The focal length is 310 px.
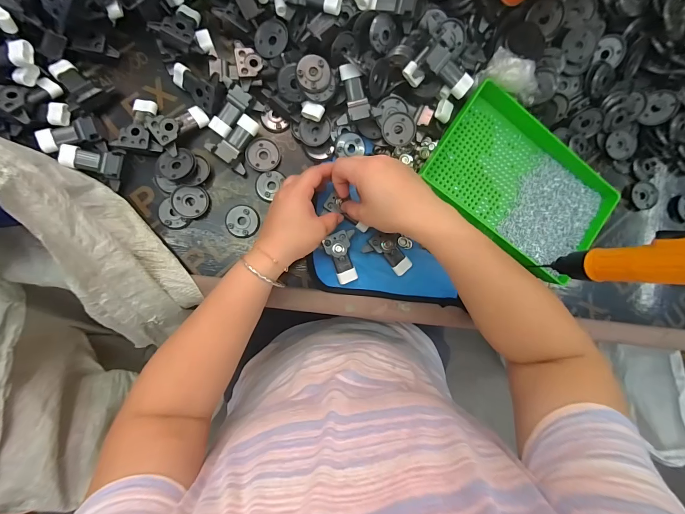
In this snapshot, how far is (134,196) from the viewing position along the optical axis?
15.33 inches

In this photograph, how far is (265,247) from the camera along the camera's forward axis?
31.7 cm

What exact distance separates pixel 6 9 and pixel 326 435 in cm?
53.9

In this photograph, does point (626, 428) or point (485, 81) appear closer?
point (626, 428)

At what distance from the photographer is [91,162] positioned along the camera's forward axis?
1.248 feet

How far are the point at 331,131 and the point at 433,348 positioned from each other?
40.2 centimetres

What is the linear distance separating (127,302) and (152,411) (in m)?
0.141

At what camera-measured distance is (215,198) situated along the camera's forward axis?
39.8 centimetres

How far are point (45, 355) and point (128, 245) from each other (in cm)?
30.9

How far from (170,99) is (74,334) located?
457 millimetres

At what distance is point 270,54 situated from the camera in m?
0.377

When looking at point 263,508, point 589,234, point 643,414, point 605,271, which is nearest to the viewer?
point 263,508

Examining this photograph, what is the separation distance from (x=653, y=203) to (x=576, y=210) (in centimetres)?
15.6

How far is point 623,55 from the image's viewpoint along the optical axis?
1.352 feet

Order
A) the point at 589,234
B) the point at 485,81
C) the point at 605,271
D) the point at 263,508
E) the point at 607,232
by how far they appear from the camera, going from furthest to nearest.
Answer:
the point at 607,232
the point at 589,234
the point at 485,81
the point at 605,271
the point at 263,508

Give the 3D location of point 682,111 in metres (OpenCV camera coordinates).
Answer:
(0.475, -0.203, 0.431)

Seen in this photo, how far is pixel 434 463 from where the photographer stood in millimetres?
242

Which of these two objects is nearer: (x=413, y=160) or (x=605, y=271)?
(x=605, y=271)

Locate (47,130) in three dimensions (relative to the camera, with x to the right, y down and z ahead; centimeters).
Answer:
(-34.8, -15.0, 36.5)

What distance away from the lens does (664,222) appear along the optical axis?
0.466 metres

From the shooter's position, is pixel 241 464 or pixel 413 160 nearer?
pixel 241 464

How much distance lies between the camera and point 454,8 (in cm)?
38.0

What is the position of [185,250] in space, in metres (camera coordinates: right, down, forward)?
(-0.201, -0.009, 0.394)
